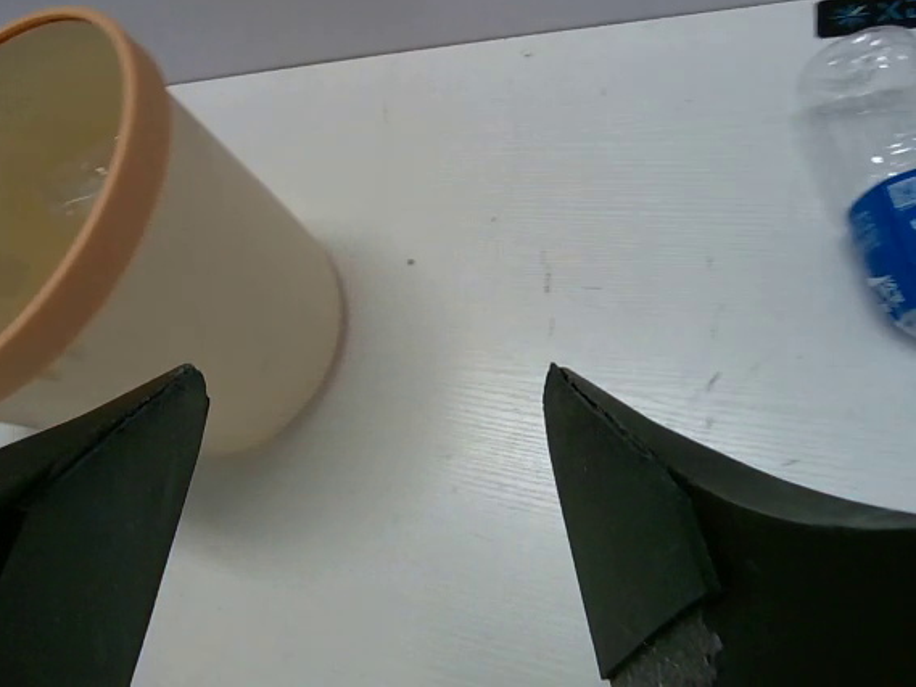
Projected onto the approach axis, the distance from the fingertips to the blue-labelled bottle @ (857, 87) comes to 29.6 cm.
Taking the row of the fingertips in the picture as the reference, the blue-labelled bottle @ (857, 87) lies above it.
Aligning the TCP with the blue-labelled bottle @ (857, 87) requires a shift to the right.
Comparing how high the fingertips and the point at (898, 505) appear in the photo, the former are higher.
